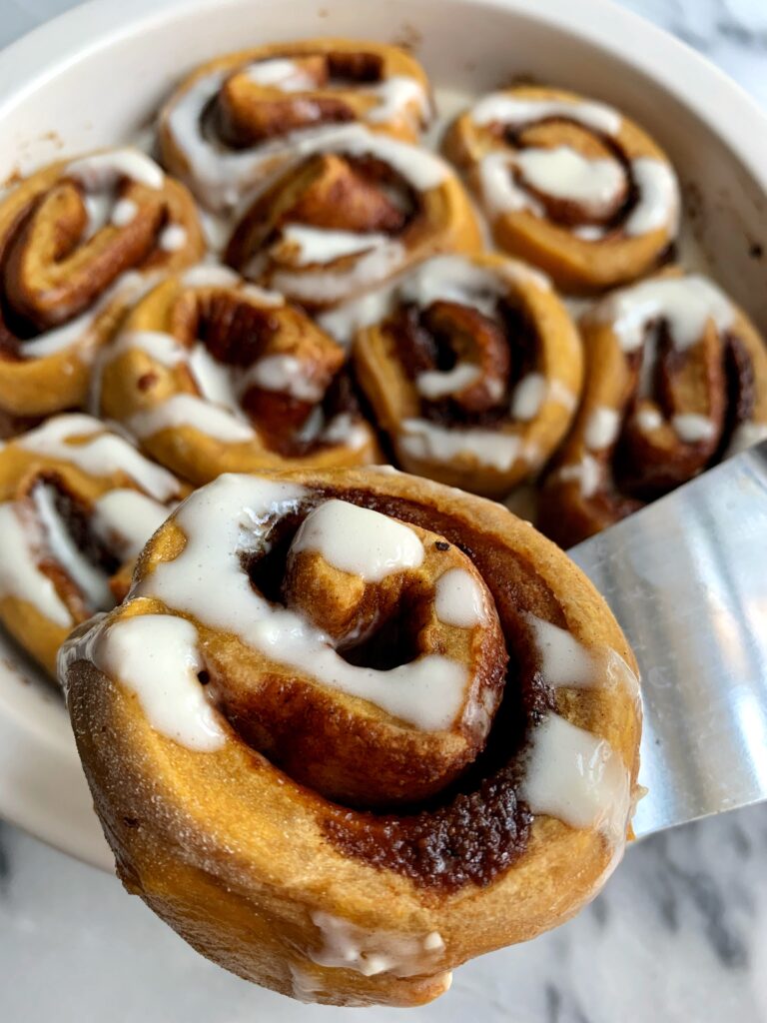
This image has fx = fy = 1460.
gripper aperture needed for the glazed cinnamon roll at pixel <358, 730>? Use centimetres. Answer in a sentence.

It's about 7.8 cm across.

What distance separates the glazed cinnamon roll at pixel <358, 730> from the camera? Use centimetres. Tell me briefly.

Roughly 19.1 cm from the viewpoint.

